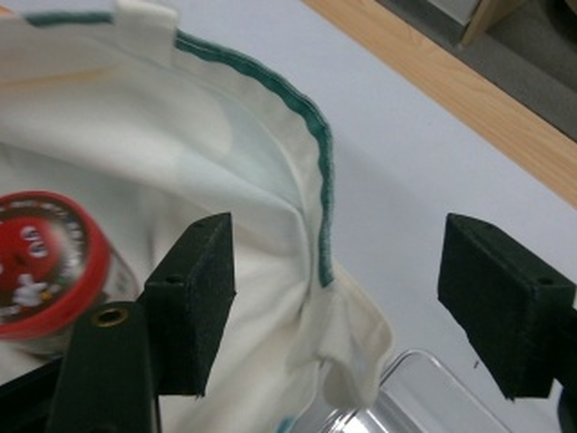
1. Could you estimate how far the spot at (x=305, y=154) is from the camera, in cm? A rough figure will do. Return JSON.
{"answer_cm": 18}
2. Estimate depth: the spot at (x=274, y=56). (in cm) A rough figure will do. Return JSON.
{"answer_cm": 34}
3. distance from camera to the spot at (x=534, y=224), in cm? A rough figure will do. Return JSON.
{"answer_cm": 28}
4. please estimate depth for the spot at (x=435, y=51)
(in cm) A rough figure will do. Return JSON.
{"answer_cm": 40}
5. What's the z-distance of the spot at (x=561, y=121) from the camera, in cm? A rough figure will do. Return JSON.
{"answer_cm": 118}
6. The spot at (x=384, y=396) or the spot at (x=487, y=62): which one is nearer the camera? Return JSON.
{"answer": "spot at (x=384, y=396)"}
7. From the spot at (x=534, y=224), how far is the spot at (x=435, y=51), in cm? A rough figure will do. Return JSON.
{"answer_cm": 21}
